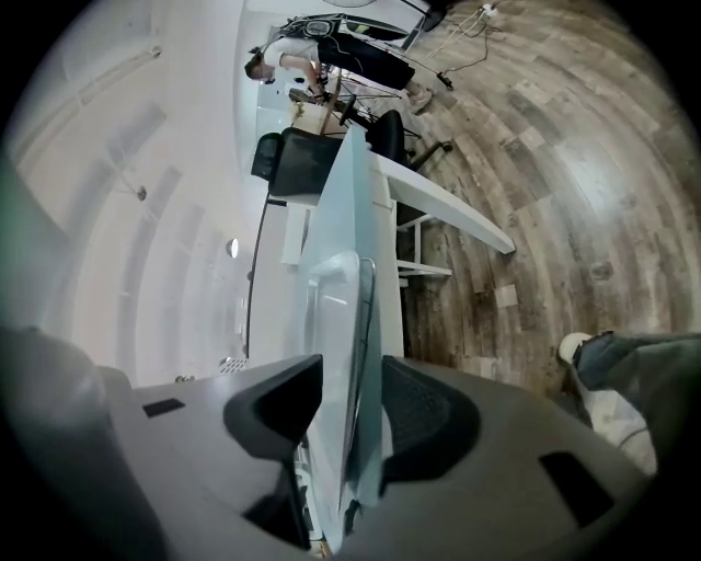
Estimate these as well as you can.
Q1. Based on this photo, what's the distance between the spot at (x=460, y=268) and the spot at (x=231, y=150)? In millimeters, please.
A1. ~3946 mm

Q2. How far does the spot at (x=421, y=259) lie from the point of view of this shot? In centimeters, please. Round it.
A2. About 100 cm from the camera.

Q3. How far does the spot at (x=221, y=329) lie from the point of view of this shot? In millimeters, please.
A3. Around 3968 mm.

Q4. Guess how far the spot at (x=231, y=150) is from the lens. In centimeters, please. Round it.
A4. That's 222 cm.

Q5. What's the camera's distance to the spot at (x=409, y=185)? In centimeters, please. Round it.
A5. I'd estimate 26 cm.

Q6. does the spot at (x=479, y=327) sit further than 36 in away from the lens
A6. no

